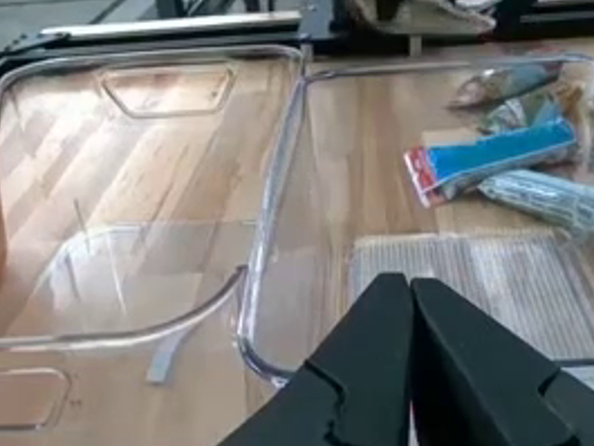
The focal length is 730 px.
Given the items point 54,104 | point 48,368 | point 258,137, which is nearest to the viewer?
point 48,368

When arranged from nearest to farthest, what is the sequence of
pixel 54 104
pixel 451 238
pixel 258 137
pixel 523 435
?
pixel 523 435 < pixel 451 238 < pixel 258 137 < pixel 54 104

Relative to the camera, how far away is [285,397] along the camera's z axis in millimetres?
69

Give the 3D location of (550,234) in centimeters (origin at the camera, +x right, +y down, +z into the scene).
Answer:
(14.3, 0.6, 39.9)

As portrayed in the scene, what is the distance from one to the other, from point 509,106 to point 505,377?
483 millimetres

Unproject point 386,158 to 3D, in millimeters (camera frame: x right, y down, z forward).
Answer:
(64, -46, 509)

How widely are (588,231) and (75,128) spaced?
0.428 meters

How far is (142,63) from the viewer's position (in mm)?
732

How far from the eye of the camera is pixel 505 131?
19.78 inches

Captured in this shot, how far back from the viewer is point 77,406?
33.1cm

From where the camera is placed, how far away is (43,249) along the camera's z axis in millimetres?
457

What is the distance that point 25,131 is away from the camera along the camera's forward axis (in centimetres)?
63.4

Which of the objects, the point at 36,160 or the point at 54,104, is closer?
the point at 36,160

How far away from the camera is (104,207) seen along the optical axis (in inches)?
19.51

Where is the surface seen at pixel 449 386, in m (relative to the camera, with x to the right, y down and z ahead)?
(0.017, 0.018, 0.079)

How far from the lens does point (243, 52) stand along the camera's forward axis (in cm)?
73.1

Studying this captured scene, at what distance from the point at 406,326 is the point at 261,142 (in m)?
0.480

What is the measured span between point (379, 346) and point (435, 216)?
1.187 feet

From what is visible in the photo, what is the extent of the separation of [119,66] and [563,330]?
540 millimetres

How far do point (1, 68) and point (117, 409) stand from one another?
1.550 ft

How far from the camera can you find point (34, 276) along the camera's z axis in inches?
16.93

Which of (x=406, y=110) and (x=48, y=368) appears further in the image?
(x=406, y=110)

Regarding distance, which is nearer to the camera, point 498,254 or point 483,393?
point 483,393
